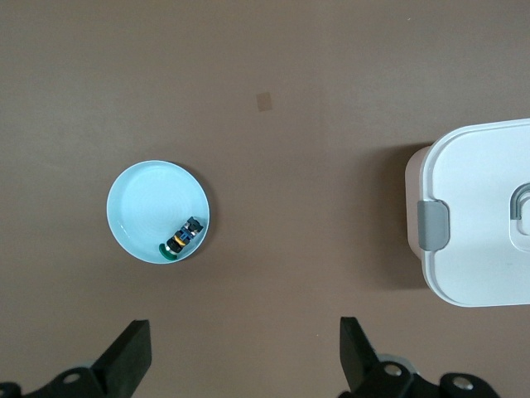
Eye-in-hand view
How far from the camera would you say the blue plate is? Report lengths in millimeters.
approx. 573 millimetres
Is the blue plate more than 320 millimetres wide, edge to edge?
no
